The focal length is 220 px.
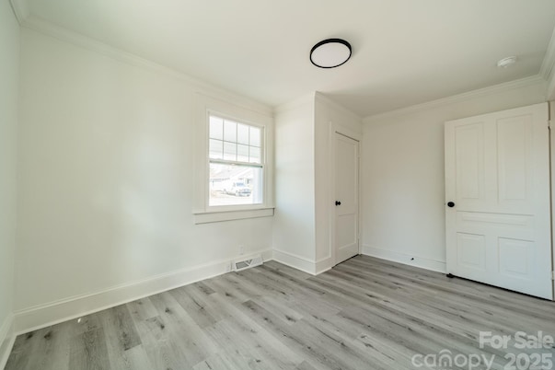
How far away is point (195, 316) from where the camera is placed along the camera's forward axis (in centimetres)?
202

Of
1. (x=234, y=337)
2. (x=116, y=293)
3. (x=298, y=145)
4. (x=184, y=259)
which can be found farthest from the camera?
(x=298, y=145)

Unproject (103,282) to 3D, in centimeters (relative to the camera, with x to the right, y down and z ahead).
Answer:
(-169, 95, 213)

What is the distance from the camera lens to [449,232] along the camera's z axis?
2987 mm

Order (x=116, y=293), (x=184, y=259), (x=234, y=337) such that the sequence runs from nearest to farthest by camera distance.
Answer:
(x=234, y=337), (x=116, y=293), (x=184, y=259)

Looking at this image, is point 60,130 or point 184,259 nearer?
point 60,130

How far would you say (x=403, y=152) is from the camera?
3574 mm

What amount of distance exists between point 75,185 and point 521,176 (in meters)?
4.73

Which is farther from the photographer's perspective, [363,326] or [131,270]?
[131,270]

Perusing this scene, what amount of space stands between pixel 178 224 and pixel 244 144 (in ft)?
4.88

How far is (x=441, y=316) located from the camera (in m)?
2.00

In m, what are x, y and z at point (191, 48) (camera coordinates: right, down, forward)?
(-0.84, -1.35, 2.19)

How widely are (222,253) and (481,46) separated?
12.0 ft

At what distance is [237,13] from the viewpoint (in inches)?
69.4

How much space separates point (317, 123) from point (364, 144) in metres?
1.37

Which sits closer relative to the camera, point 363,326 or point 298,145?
point 363,326

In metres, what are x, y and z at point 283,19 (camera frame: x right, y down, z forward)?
(0.05, -1.35, 1.81)

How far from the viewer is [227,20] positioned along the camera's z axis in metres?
1.84

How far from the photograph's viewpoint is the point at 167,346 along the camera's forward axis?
163 centimetres

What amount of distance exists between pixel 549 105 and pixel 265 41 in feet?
10.5

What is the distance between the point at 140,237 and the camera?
7.71 ft

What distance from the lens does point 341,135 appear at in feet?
11.8

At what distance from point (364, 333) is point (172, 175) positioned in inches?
98.8
